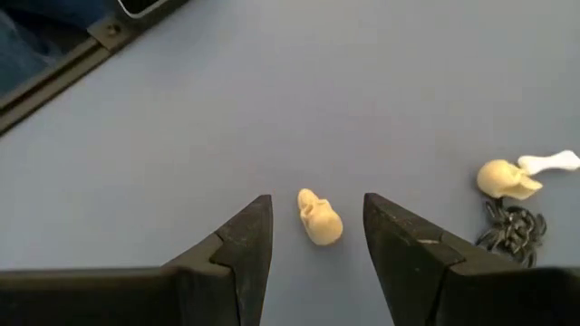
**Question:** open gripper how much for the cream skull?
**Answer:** 0.5 in

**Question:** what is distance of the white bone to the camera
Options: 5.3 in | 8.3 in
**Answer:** 5.3 in

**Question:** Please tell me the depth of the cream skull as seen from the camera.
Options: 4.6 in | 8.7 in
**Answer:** 4.6 in

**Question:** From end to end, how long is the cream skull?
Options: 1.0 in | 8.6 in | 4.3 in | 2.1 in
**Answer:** 1.0 in

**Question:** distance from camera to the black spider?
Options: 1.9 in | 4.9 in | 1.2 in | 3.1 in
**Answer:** 4.9 in

